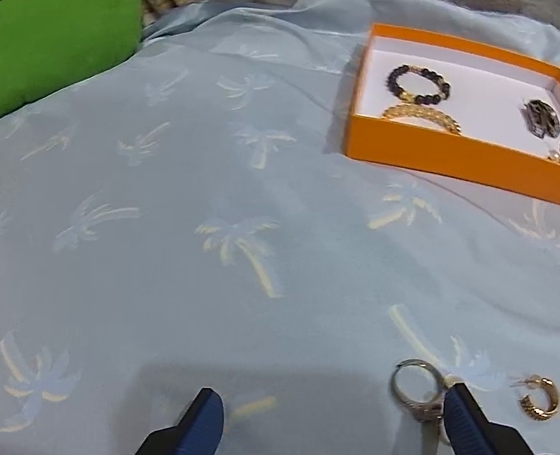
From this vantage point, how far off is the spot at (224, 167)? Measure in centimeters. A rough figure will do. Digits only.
23
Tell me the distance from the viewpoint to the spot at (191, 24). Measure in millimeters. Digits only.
472
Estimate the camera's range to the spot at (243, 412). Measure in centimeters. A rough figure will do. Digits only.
12
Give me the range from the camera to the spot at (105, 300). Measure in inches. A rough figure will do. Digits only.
6
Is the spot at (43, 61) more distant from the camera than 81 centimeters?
Nope.
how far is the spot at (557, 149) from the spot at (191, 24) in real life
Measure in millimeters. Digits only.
460
